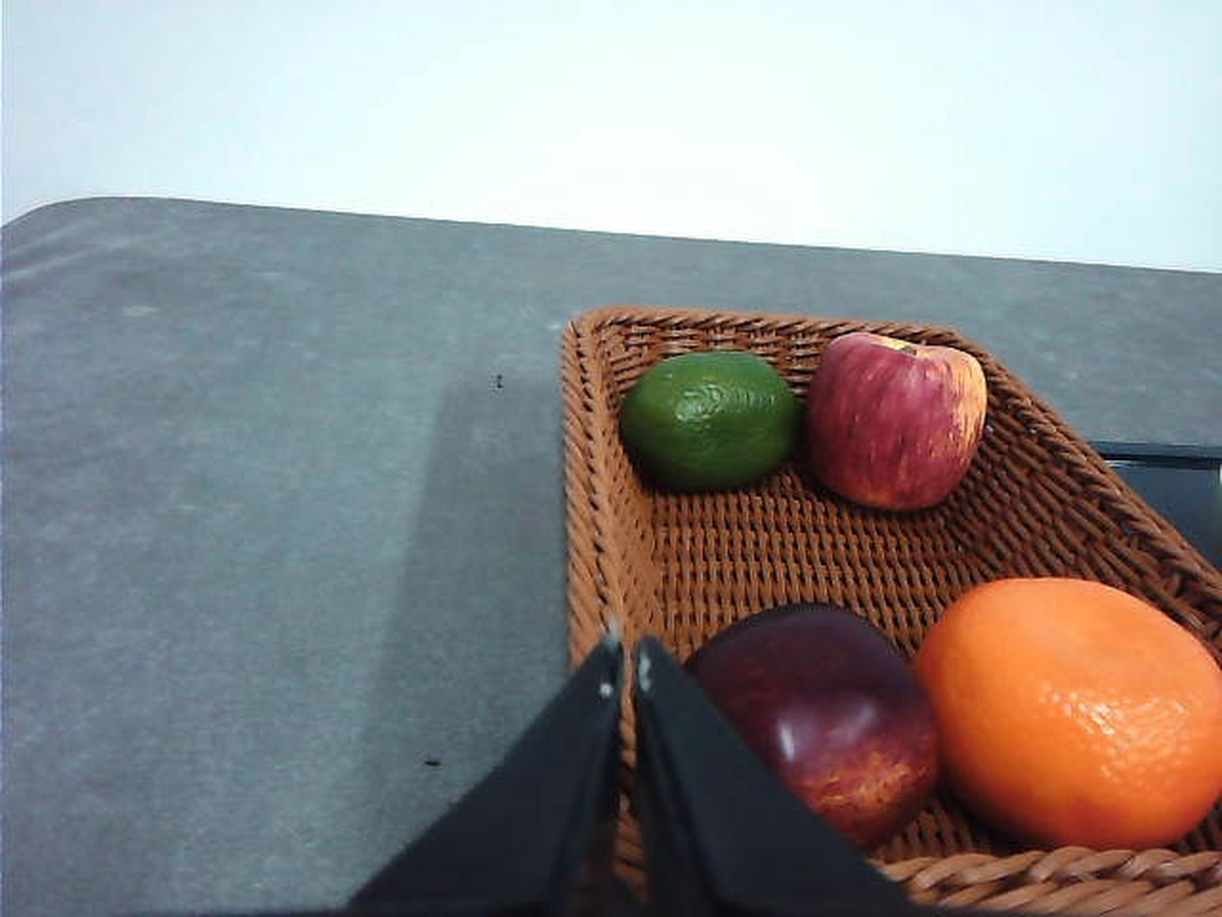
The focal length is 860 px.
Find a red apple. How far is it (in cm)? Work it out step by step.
Location: (892, 405)
Edges: (805, 407), (978, 439)
Span in the image = sqrt((978 - 805)^2 + (439 - 407)^2) = 176 px
Real span: about 6.8 cm
Distance = focal length * real span / span in the image = 860 * 6.8 / 176 = 33.2 cm
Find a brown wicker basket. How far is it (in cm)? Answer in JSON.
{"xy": [669, 564], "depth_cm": 32.6}
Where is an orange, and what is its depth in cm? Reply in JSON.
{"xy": [1075, 702], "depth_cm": 20.8}
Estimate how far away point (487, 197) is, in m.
0.70
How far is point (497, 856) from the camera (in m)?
0.07
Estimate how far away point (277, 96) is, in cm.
65.3
